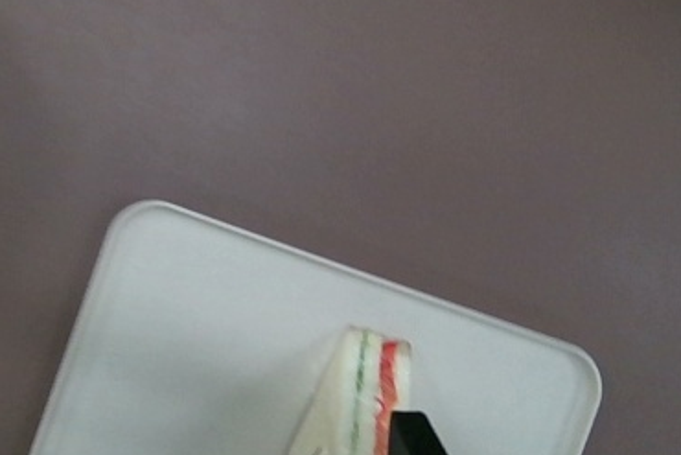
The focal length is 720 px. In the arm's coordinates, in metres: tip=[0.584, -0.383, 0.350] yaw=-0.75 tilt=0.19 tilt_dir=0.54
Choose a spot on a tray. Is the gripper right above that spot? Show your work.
Tray: pixel (208, 325)
Going straight down, the gripper lands at: (192, 273)
Gap right in the image ≈ 0.011 m
Gap up in the image ≈ -0.036 m
Image right, in the arm's axes = (cos(yaw), sin(yaw)) = (cos(-0.75), sin(-0.75)) = (0.732, -0.682)
Image up, in the arm's axes = (-sin(yaw), cos(yaw)) = (0.682, 0.732)
Move = gap right · image right + gap up · image up = 0.011 · (0.732, -0.682) + (-0.036) · (0.682, 0.732) = (-0.017, -0.034) m
Target = tip + move = (0.584, -0.383) + (-0.017, -0.034) = (0.567, -0.417) m
Length of the move = √((-0.017)² + (-0.034)²) = 0.038 m
Lined up (within 0.02 m)? 0.038 ≥ 0.02, so no
